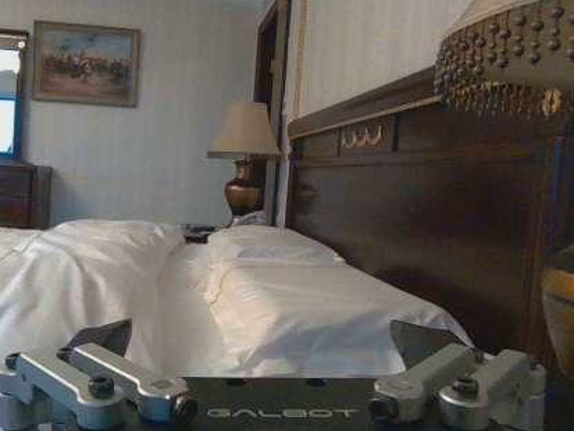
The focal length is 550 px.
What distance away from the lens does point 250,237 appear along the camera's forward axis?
2.058 metres

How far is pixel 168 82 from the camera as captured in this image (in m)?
4.181

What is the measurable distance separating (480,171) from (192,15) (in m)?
3.600

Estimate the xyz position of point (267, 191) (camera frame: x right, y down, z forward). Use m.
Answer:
(-0.119, -0.144, 3.233)

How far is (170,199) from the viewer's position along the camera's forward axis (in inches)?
167.51

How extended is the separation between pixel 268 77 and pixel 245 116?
1297 millimetres

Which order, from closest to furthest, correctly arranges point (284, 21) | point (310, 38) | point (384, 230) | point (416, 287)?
point (416, 287) < point (384, 230) < point (310, 38) < point (284, 21)

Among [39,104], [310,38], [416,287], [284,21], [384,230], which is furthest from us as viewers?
[39,104]

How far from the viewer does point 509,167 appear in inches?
39.11

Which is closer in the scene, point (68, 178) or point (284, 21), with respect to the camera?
point (284, 21)

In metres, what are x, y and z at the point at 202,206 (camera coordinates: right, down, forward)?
(-0.678, -0.072, 4.308)

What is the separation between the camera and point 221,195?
432.7cm

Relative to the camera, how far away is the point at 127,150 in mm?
4157

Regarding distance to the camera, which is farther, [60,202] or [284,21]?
[60,202]

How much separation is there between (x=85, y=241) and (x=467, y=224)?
882mm

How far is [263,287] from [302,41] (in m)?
1.967

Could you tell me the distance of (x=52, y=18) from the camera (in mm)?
3957

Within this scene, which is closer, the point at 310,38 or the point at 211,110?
the point at 310,38

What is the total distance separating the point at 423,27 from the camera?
146.4 cm

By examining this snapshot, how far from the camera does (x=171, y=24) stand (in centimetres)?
414.8

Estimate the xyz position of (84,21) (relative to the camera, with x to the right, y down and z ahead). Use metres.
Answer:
(-1.548, -1.484, 4.007)

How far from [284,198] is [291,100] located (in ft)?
1.740

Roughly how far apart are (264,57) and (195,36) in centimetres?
57.5
